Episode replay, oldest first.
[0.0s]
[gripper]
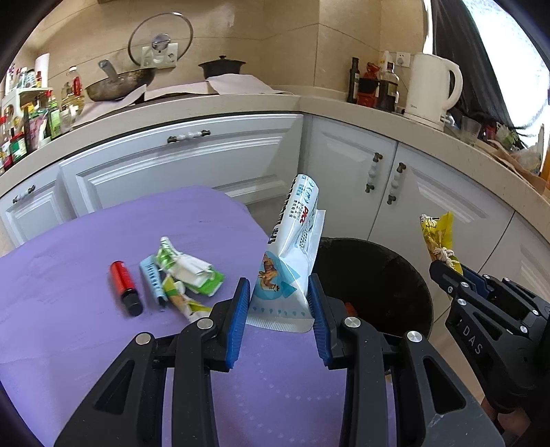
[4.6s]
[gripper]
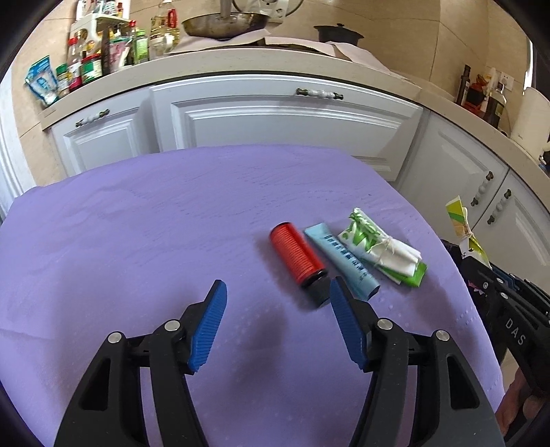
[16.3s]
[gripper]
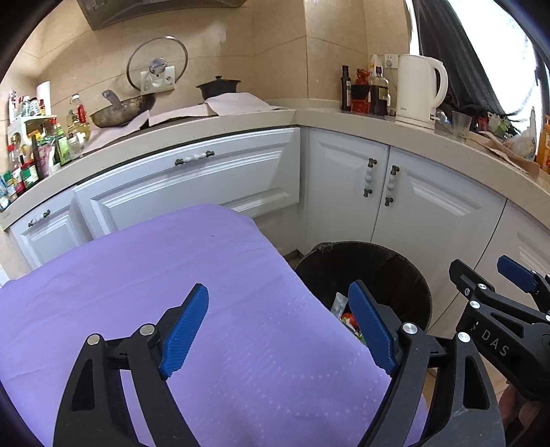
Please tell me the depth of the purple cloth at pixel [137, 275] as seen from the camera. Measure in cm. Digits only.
26.5

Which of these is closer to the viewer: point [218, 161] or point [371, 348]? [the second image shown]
point [371, 348]

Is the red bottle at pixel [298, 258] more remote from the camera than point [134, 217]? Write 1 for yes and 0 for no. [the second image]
0

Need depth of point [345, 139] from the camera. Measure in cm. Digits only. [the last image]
58.3

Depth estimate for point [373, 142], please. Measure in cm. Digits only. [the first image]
49.2

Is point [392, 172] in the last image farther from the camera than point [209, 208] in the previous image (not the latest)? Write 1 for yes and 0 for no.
1

